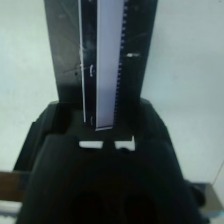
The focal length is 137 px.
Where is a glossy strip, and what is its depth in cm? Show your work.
Position in the image: (110, 60)
Edges: (96, 64), (119, 65)
Size in pixels = √((119 - 96)² + (65 - 64)²) = 23 px
Actual size ≈ 1.3 cm
Distance from the camera = focal length · actual size / size in pixels = 137 · 1.3 / 23 = 7.7 cm
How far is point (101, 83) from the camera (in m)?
0.08
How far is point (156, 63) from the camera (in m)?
0.14
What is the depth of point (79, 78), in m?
0.08
